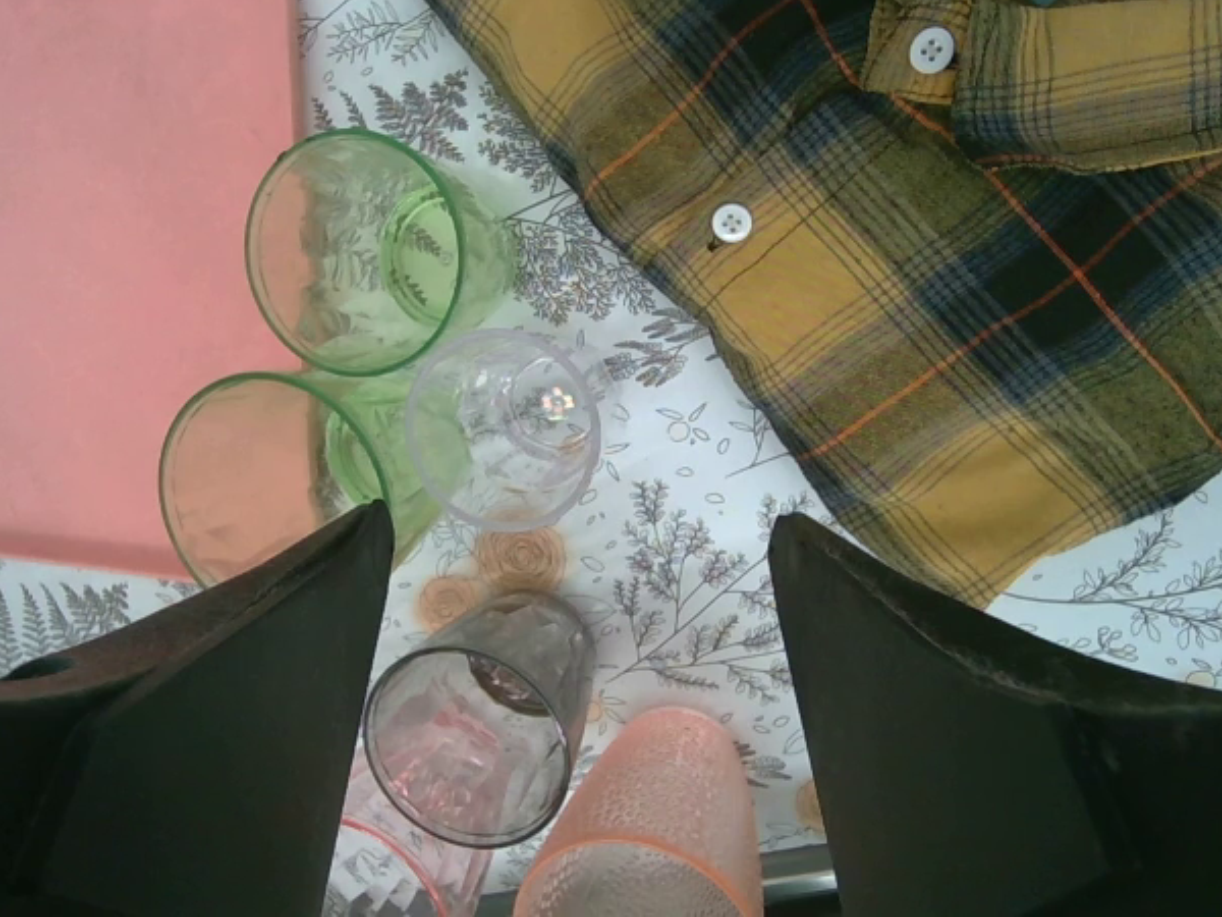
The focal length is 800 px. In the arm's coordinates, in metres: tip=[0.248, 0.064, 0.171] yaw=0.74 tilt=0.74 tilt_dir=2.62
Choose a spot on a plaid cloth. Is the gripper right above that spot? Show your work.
Plaid cloth: at (980, 335)
Going straight down, the gripper lands at: (700, 405)
Gap right in the image ≈ 0.091 m
Gap up in the image ≈ 0.030 m
Image right, in the arm's axes = (cos(yaw), sin(yaw)) = (cos(0.74), sin(0.74)) = (0.738, 0.674)
Image up, in the arm's axes = (-sin(yaw), cos(yaw)) = (-0.674, 0.738)
Move = gap right × image right + gap up × image up = 0.091 × (0.738, 0.674) + 0.030 × (-0.674, 0.738) = (0.047, 0.083) m
Goal = tip + move = (0.248, 0.064) + (0.047, 0.083) = (0.295, 0.147) m
Length of the move = √(0.047² + 0.083²) = 0.095 m
Lined up (within 0.02 m)? 0.095 ≥ 0.02, so no
